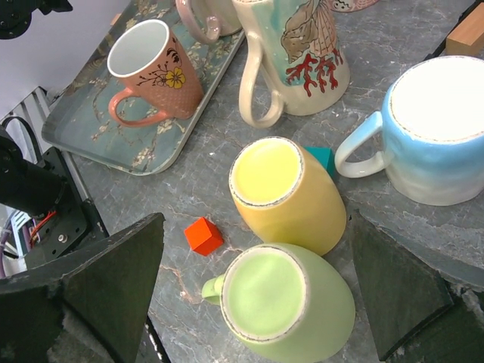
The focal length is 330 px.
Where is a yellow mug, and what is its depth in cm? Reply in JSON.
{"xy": [288, 203], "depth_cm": 21.7}
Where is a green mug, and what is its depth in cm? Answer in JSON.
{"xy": [281, 294], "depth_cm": 18.8}
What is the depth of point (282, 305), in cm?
18.5
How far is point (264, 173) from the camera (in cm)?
22.8
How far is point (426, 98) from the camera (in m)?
0.22
